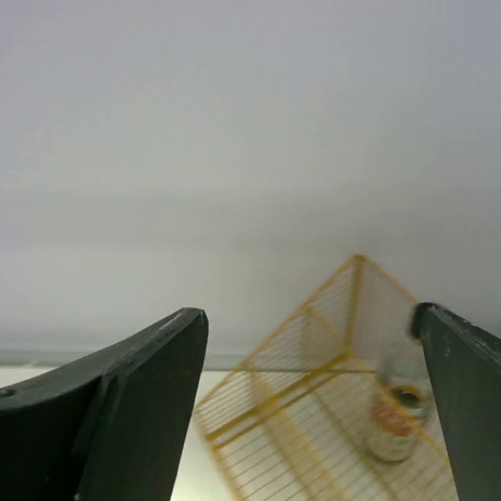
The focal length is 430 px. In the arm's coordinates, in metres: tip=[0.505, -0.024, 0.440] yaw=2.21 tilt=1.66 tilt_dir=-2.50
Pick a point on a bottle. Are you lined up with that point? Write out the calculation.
Bottle: at (392, 438)
Where the gripper would land if lowered straight down: below the image
Error right in the image ~ 0.086 m
Error up in the image ~ 0.093 m
Image right, in the arm's axes = (cos(yaw), sin(yaw)) = (cos(2.21), sin(2.21)) = (-0.597, 0.803)
Image up, in the arm's axes = (-sin(yaw), cos(yaw)) = (-0.803, -0.597)
Move = error right * image right + error up * image up = 0.086 * (-0.597, 0.803) + 0.093 * (-0.803, -0.597) = (-0.126, 0.014) m
Target = tip + move = (0.505, -0.024) + (-0.126, 0.014) = (0.379, -0.010) m
Length of the move = sqrt((-0.126)**2 + 0.014**2) = 0.127 m
Lined up (within 0.02 m)? 0.127 >= 0.02, so no
